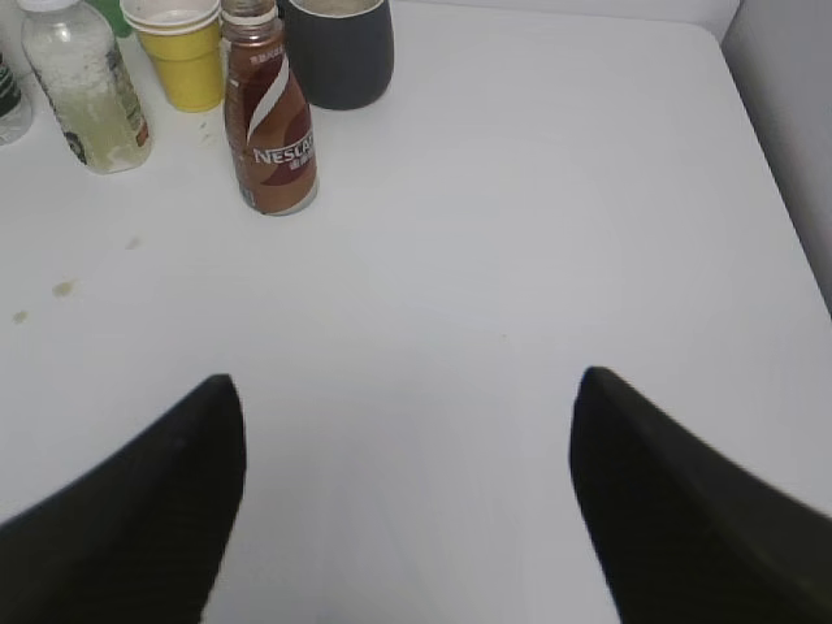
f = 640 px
Which direction of camera yaw, right or left, would take the yellow paper cup farther from the middle of the image? right
If someone behind the camera can't find the dark grey mug, should I say check to the right or left of the yellow paper cup? right
Which side of centre would the coffee bottle at 269,122 appear on in a copy of this photo wrongly mirrored left-to-right once, right or left? right
